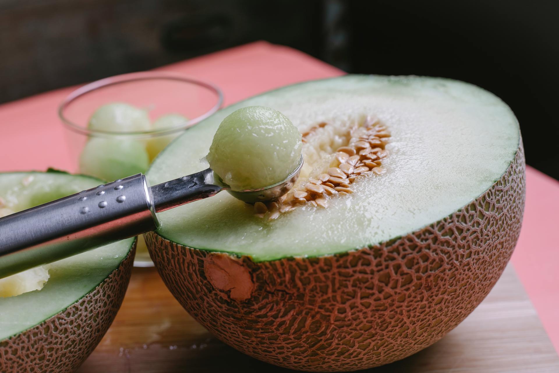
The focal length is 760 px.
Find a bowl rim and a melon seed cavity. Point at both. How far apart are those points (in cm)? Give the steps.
Bowl rim: pixel (134, 79), depth ≈ 40.0 cm
Melon seed cavity: pixel (339, 169), depth ≈ 25.5 cm
Offset in the image plane ≈ 10.8 cm
Depth offset = 40.0 - 25.5 = 14.5 cm
Total distance = √(offset in the image plane² + depth offset²) = √(10.8² + 14.5²) = 18.1 cm
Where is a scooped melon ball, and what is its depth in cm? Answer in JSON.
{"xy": [255, 149], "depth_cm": 23.5}
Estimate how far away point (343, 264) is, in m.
0.222
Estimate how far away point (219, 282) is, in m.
0.232
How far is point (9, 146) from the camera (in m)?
0.452
